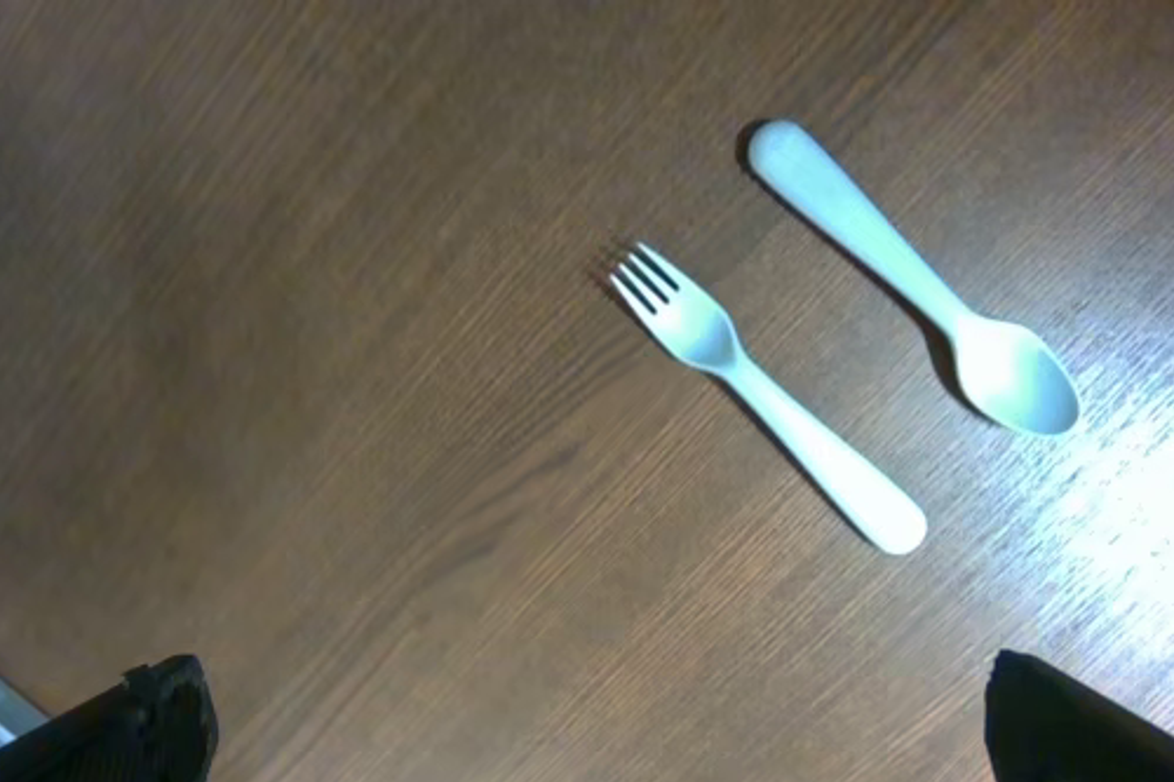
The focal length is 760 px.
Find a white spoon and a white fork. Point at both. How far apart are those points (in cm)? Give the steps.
White spoon: pixel (1013, 374), depth ≈ 28.7 cm
White fork: pixel (672, 306), depth ≈ 29.4 cm
Difference across the image ≈ 13.1 cm
Depth difference = 29.4 - 28.7 = 0.7 cm
Total distance = √(difference across the image² + depth difference²) = √(13.1² + 0.7²) = 13.1 cm
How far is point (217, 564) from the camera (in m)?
0.329
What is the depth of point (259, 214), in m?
0.305
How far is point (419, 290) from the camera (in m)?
0.305
